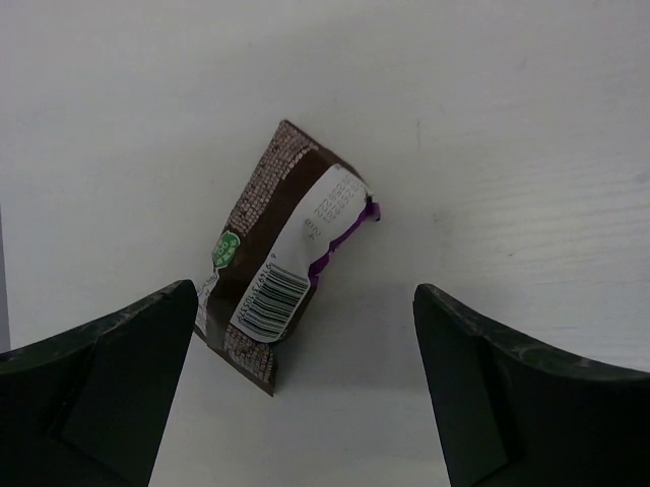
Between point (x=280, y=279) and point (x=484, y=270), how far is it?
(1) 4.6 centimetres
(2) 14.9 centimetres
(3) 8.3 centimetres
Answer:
(3) 8.3 centimetres
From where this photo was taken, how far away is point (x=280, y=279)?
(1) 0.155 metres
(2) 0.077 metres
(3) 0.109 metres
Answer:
(1) 0.155 metres
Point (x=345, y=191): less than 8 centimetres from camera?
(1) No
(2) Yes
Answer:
(1) No
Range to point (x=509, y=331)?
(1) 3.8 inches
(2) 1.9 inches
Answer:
(1) 3.8 inches
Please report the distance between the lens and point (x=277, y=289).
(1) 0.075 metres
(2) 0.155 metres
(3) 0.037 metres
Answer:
(2) 0.155 metres
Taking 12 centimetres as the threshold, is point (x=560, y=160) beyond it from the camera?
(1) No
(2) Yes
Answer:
(2) Yes
